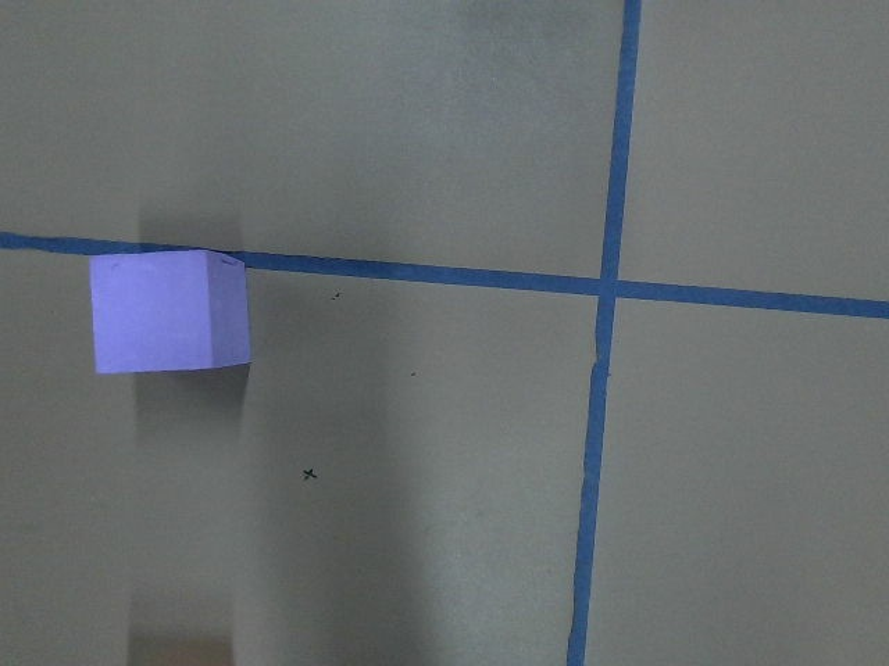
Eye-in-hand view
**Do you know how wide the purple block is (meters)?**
0.078 metres

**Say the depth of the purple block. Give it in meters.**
0.323 metres

